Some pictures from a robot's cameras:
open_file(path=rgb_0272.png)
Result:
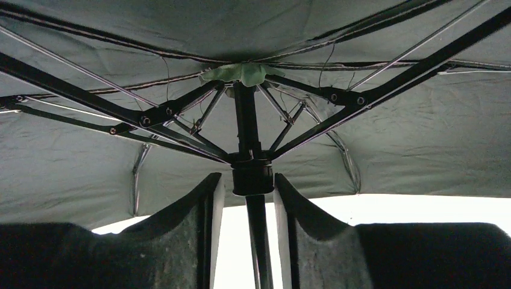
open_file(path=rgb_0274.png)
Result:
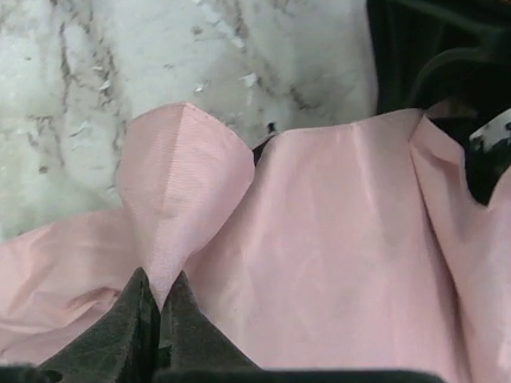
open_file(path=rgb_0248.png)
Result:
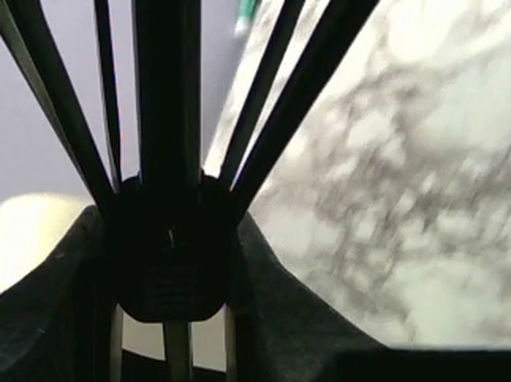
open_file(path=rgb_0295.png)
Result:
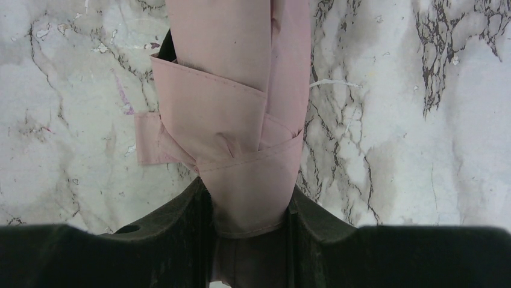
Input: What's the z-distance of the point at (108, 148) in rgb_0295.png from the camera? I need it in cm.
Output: 15.1 cm.
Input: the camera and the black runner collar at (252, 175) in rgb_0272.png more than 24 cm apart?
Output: No.
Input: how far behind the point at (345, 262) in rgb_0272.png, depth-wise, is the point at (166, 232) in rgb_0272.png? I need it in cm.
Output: 2.7 cm.
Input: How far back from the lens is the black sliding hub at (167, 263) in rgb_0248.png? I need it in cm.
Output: 12.8 cm.
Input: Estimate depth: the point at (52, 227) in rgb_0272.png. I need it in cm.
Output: 3.4 cm.
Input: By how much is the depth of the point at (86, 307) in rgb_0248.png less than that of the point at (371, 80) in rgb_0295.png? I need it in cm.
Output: 6.2 cm.
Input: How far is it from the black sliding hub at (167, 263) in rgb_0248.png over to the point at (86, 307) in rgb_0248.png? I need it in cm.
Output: 3.2 cm.
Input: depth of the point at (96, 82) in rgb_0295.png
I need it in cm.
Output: 14.4 cm.
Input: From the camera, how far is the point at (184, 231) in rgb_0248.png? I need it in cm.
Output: 12.4 cm.
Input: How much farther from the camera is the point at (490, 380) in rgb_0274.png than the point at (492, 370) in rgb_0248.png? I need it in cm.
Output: 18.6 cm.
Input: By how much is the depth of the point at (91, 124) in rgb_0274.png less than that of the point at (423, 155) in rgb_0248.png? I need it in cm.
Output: 31.9 cm.
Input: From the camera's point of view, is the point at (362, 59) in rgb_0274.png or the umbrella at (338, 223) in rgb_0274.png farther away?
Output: The point at (362, 59) in rgb_0274.png.
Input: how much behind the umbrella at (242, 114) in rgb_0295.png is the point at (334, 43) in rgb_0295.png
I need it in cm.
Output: 6.2 cm.
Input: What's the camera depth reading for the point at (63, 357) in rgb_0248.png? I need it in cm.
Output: 8.0 cm.
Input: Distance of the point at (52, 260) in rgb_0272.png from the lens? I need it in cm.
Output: 3.2 cm.
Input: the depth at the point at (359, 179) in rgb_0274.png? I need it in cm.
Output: 24.1 cm.
